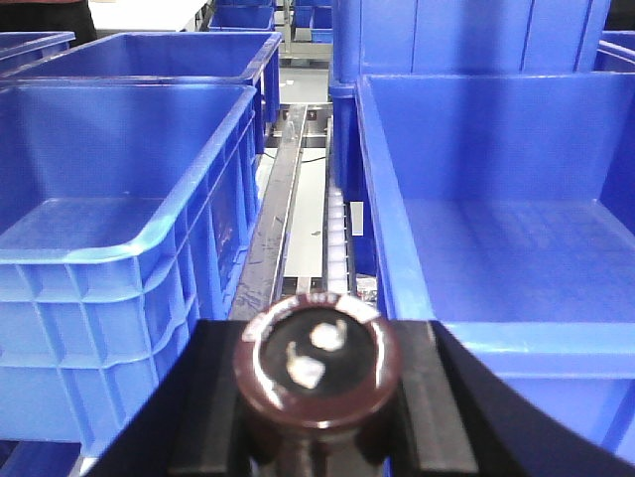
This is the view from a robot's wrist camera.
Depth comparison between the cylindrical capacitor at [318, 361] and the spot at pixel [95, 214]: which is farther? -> spot at pixel [95, 214]
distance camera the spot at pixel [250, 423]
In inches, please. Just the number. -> 3.3
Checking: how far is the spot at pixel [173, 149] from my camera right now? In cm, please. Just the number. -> 65.7
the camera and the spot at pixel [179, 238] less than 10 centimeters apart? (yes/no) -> no
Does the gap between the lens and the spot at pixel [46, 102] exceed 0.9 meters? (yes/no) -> no
